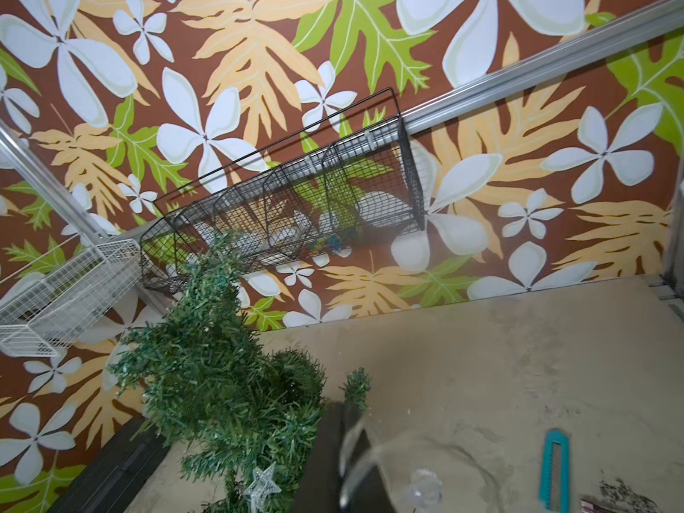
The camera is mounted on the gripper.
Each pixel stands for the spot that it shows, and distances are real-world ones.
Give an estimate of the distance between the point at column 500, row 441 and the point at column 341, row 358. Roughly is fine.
33cm
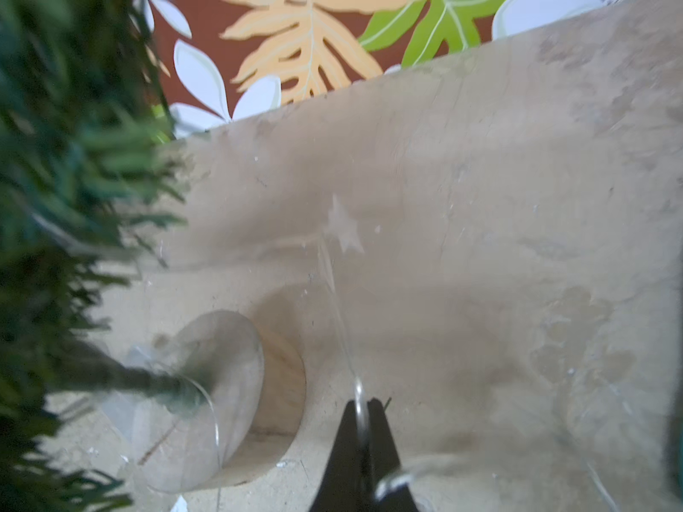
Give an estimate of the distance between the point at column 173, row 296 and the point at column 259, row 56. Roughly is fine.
30cm
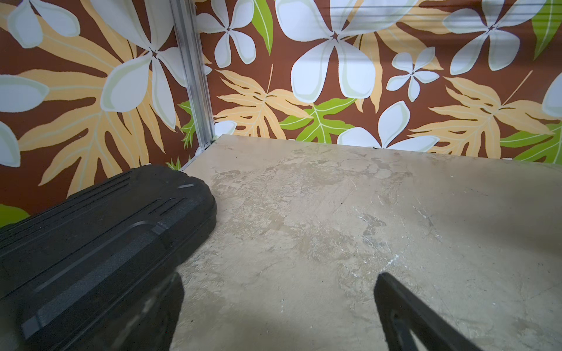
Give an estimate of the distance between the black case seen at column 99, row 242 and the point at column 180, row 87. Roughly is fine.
38cm
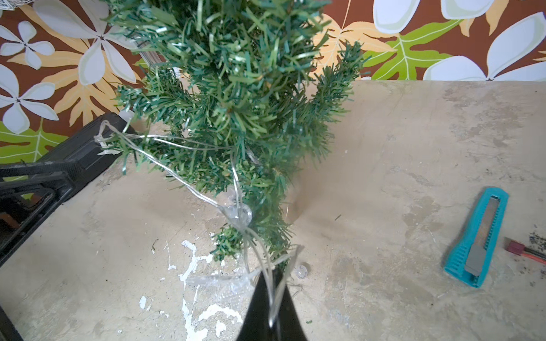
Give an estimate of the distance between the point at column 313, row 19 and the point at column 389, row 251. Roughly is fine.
29cm
